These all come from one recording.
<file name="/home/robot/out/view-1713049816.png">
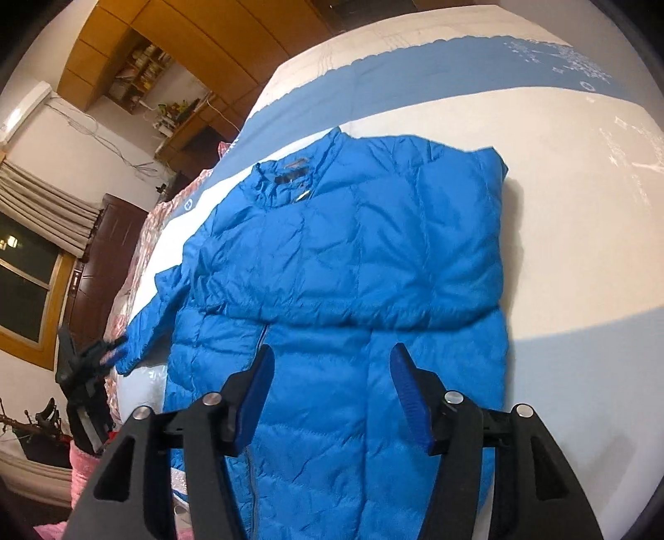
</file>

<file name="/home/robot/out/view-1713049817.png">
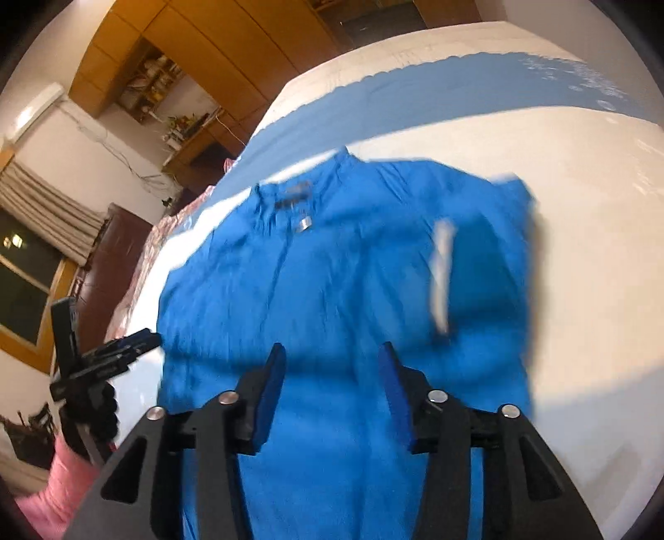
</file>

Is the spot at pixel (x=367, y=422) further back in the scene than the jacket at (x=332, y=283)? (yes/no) No.
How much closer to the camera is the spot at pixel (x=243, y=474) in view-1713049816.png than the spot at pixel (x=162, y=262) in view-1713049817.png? 37.8 centimetres.
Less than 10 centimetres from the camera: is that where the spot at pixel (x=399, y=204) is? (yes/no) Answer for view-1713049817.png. No.
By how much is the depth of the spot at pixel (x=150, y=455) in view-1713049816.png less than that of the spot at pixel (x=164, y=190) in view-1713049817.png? 220.0 centimetres.
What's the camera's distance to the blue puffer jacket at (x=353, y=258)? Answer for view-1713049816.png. Around 24.0 centimetres.
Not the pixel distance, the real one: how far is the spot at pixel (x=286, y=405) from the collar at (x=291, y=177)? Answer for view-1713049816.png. Around 30.1 centimetres.
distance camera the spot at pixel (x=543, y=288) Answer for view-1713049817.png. Around 15.4 centimetres.
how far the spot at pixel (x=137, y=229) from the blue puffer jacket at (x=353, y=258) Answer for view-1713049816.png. Around 255.8 centimetres.
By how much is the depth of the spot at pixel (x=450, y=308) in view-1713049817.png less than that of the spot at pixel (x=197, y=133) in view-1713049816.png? 180.3 centimetres.
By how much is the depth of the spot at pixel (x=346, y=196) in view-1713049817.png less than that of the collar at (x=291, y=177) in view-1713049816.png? 8.4 centimetres.
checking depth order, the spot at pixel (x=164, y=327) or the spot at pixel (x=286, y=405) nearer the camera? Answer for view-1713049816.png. The spot at pixel (x=286, y=405).
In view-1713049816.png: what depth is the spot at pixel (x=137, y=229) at Around 189.7 centimetres.
